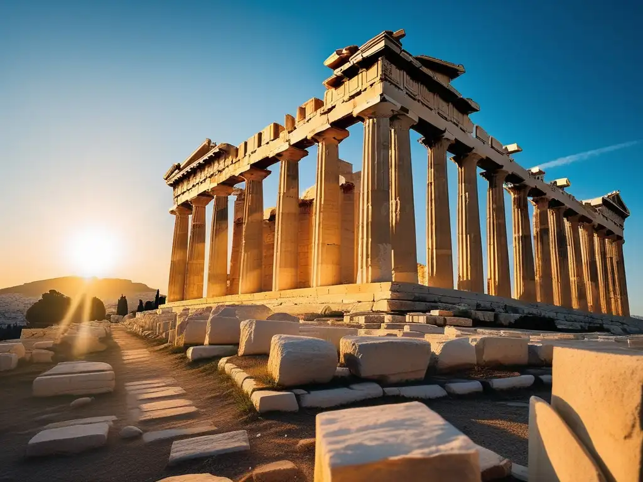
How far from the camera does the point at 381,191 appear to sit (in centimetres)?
1422

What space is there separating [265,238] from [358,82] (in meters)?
14.5

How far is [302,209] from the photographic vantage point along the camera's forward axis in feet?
80.6

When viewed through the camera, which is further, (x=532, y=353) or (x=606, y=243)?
(x=606, y=243)

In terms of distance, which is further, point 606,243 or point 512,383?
point 606,243

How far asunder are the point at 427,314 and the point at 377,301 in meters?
1.80

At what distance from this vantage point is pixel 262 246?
70.5 feet

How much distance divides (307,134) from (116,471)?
16.0m

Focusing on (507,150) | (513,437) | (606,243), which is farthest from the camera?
(606,243)

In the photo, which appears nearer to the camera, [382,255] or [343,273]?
[382,255]

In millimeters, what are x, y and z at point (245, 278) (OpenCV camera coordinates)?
(-3973, 1995, 20812)

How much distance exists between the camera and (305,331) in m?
6.48

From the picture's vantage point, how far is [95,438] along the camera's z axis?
3367mm

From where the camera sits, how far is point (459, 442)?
162 cm

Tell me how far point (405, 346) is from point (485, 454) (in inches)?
82.9

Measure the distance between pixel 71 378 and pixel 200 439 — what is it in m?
3.20

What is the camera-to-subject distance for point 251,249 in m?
21.0

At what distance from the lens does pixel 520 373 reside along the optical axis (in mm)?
5363

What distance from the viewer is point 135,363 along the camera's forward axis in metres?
8.13

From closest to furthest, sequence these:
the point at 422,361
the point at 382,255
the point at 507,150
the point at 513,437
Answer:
the point at 513,437, the point at 422,361, the point at 382,255, the point at 507,150

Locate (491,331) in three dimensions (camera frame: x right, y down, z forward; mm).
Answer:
(3834, 2027, 8914)

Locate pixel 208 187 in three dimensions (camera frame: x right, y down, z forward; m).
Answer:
(-7.31, -3.46, 25.56)

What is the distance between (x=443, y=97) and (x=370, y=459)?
18199 mm
